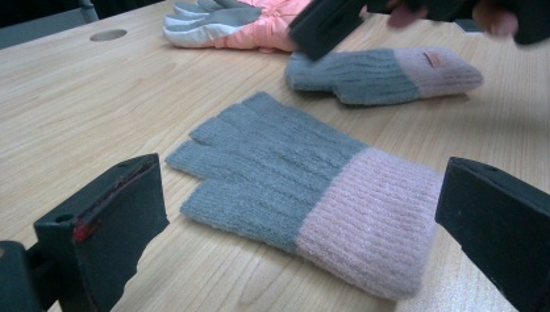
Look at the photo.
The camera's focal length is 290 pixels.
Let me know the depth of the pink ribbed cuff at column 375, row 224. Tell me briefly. 131 millimeters or so.
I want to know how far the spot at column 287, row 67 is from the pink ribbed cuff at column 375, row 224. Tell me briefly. My estimate is 179 millimeters.
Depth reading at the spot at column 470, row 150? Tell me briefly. Close to 188 millimeters.
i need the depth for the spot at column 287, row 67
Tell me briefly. Looks like 266 millimeters.
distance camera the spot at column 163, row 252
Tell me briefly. 141 millimeters from the camera.
